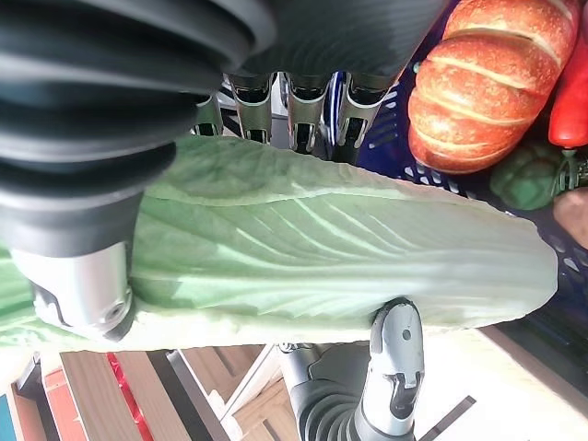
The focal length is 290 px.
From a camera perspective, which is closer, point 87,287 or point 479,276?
point 87,287

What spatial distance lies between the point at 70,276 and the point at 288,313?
0.236ft

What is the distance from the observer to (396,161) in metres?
0.463

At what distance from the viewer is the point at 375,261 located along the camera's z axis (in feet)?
0.382

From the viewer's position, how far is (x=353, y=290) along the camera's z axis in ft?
0.374

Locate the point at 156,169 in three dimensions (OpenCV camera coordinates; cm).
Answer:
(-2.9, -1.0, 6.0)

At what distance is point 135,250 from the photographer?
0.305 feet

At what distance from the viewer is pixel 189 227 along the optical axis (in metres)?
0.101

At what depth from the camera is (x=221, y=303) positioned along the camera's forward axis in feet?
0.342

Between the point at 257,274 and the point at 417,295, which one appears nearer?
the point at 257,274

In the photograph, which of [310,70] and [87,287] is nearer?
[87,287]

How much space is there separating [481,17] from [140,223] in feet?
1.245

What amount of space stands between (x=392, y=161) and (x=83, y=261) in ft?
1.497

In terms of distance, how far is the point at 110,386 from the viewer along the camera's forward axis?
469mm

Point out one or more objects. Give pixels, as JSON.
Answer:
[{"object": "pumpkin", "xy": [487, 82]}]

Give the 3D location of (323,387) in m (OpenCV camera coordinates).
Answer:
(0.016, 0.094, 0.162)

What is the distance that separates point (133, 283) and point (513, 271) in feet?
0.557

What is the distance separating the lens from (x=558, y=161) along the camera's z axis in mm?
361
